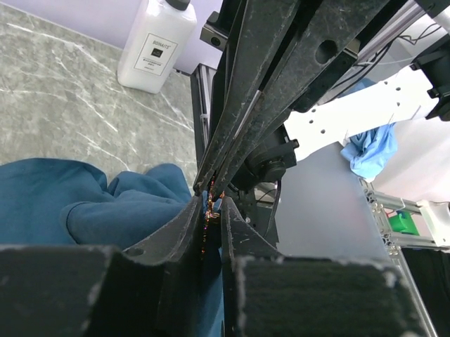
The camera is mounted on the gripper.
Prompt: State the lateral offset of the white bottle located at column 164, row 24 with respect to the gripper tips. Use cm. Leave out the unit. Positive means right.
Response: -8.2

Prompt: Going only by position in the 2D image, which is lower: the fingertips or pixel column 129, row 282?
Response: pixel column 129, row 282

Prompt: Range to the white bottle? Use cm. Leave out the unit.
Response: 38.6

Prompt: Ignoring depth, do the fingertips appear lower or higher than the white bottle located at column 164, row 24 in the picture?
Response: lower

